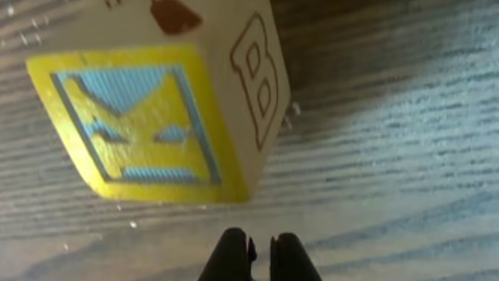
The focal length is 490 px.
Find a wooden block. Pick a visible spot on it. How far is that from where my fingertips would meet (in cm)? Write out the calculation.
Where the fingertips would meet: pixel (272, 256), depth ≈ 9.5 cm
Wooden block: pixel (160, 78), depth ≈ 6.9 cm
Forward = object depth - fingertip depth = 6.9 - 9.5 = -2.6 cm
Right of the fingertips ≈ -1.6 cm
Down from the fingertips ≈ -3.5 cm
Distance = sqrt(forward^2 + right^2 + down^2) = sqrt((-2.6)^2 + (-1.6)^2 + (-3.5)^2) = 4.6 cm
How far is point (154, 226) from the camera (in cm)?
13.9
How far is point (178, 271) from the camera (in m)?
0.15
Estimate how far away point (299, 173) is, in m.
0.12
